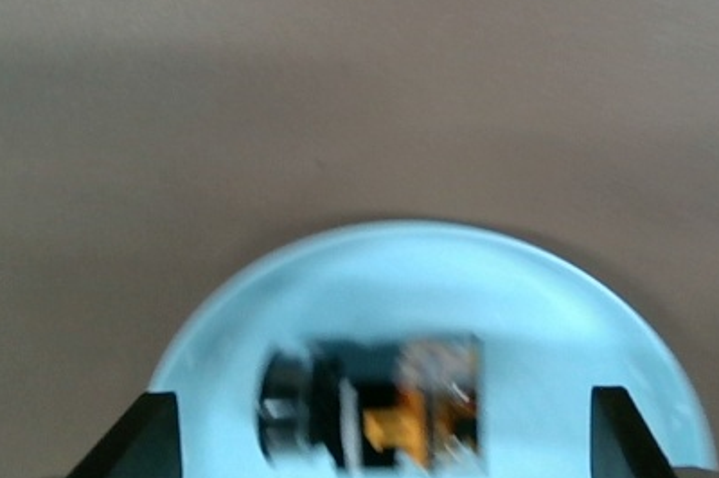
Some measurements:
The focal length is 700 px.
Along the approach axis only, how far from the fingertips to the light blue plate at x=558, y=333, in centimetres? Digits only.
6.3
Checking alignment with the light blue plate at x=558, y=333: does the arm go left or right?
right
